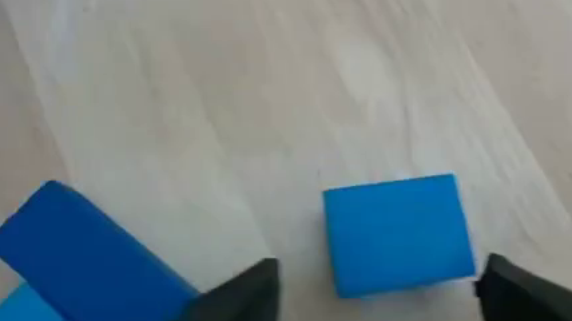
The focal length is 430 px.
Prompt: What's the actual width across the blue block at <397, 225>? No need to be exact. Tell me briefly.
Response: Close to 0.04 m.

